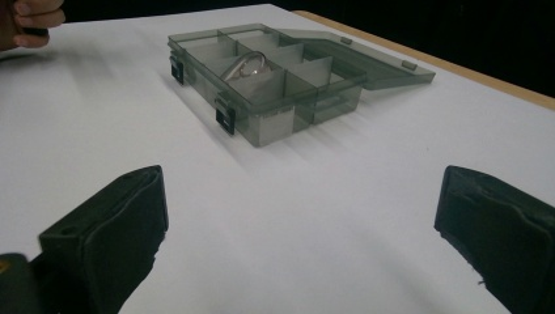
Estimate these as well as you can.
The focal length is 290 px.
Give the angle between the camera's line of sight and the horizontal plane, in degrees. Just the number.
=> 39
